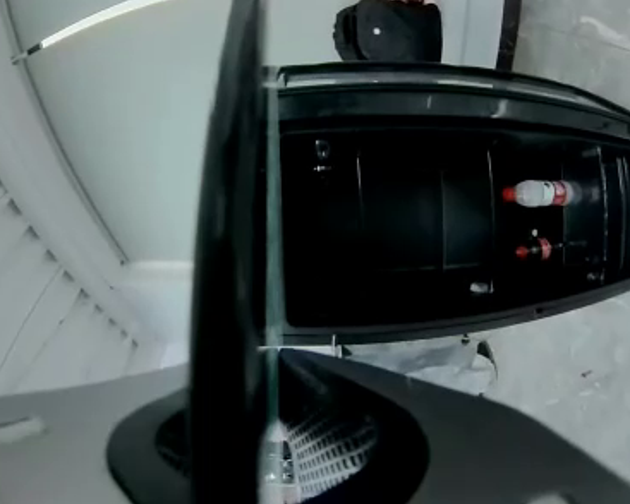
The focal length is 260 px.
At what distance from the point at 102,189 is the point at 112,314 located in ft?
4.125

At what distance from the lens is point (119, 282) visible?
1794mm

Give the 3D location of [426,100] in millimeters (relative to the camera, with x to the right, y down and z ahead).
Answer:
(177, -225, 346)

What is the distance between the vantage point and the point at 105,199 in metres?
1.415

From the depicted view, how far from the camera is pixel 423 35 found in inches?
29.37

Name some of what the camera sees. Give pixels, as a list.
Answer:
- fridge (411, 220)
- bottle (543, 194)

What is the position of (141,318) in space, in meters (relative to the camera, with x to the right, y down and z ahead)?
(-1.666, 0.692, 2.176)

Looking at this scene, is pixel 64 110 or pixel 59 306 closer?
pixel 64 110

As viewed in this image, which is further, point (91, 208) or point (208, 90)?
point (91, 208)

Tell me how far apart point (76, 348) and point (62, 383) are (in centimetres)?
30.1

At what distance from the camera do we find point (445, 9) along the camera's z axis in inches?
27.36

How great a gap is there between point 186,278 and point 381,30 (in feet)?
6.369

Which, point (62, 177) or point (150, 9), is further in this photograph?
point (62, 177)

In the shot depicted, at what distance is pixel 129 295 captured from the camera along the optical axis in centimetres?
191.0

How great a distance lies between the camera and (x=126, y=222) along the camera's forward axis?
156.9cm

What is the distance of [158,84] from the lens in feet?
3.212

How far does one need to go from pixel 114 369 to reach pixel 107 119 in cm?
225.7

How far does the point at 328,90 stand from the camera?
32.4cm
